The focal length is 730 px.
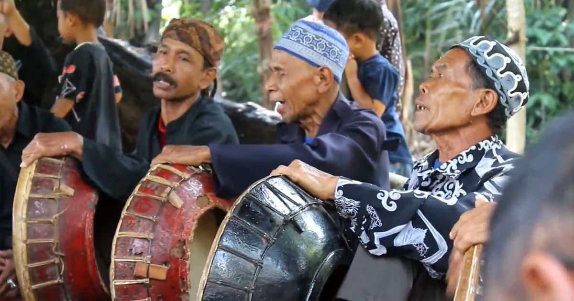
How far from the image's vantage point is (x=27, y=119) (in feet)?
8.83

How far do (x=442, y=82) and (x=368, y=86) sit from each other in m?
1.24

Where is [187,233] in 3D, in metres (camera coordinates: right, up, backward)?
(-0.27, -0.23, -2.02)

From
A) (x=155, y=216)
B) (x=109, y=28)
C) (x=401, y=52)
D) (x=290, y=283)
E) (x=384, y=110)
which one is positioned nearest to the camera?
(x=290, y=283)

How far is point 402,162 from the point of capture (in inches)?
137

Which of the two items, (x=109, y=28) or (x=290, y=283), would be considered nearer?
(x=290, y=283)

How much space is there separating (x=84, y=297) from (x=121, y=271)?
39cm

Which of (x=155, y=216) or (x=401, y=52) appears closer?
(x=155, y=216)

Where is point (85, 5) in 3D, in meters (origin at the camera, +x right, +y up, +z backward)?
(-0.91, 0.65, -3.29)

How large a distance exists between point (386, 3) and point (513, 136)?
1256mm

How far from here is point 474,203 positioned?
1.62 meters

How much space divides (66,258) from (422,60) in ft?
18.3

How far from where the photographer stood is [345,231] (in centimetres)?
183

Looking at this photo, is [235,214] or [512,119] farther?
[512,119]

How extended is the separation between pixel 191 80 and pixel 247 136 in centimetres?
195

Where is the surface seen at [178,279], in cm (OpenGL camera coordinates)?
(-30, -35, -200)

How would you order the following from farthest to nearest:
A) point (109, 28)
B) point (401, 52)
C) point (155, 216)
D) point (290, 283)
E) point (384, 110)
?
1. point (109, 28)
2. point (401, 52)
3. point (384, 110)
4. point (155, 216)
5. point (290, 283)

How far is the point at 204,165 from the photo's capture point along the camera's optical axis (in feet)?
6.84

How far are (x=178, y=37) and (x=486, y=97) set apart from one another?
3.85 feet

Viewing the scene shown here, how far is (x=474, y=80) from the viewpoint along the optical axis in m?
1.84

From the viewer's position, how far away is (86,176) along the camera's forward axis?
230cm

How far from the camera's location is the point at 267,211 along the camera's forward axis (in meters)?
1.71

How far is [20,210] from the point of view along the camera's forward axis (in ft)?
6.99
